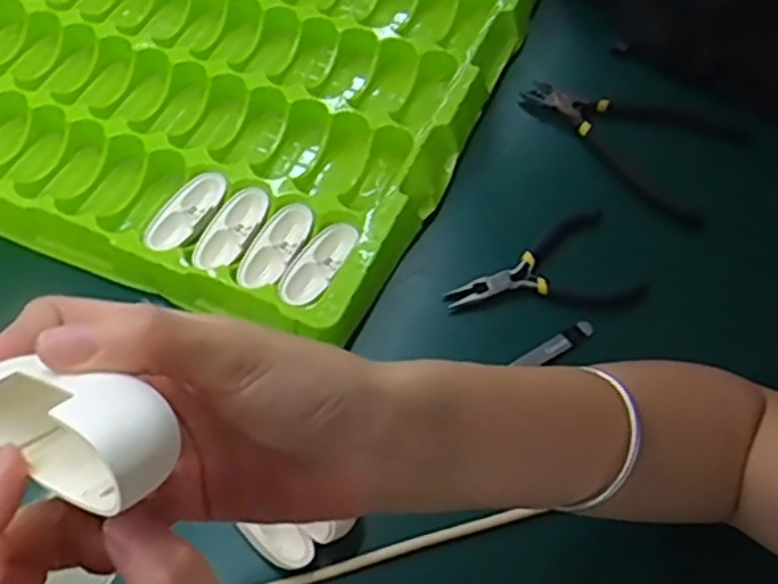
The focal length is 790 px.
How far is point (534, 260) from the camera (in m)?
0.463
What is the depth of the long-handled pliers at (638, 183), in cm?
54.2
